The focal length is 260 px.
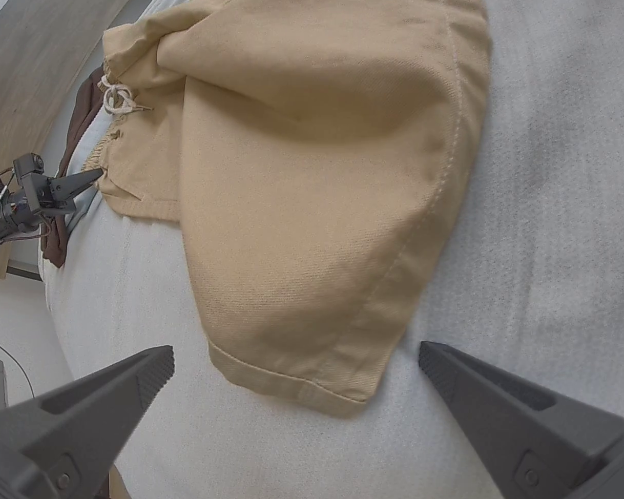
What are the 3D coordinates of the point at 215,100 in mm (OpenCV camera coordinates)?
(-57, -88, 137)

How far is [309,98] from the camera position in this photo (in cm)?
9.9

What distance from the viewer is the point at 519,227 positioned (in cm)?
7.1

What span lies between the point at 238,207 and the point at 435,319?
0.08m

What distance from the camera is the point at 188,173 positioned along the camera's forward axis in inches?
4.63

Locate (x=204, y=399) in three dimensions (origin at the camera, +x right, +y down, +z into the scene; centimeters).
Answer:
(-5.5, 8.1, 12.7)

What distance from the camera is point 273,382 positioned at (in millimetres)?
89

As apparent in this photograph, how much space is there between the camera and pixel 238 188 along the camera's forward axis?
111 mm

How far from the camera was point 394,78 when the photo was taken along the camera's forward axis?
7.5cm

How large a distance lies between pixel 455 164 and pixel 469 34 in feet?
0.20

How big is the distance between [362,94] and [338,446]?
12.8 centimetres

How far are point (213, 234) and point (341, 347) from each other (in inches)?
2.49

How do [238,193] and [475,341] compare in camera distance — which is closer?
[475,341]

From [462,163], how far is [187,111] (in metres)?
0.15

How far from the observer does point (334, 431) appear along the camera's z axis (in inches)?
3.54

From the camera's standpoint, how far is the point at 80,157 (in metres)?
0.32

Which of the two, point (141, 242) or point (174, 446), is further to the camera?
point (141, 242)

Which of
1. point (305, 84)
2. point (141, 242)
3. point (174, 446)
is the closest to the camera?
point (305, 84)

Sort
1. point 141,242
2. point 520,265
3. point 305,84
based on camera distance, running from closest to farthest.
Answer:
1. point 520,265
2. point 305,84
3. point 141,242

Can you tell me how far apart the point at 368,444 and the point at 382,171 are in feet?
0.31

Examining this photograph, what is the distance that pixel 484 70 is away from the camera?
77 mm

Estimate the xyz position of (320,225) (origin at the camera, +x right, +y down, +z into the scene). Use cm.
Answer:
(0.3, -0.8, 9.0)

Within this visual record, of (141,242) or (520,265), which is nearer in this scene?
(520,265)
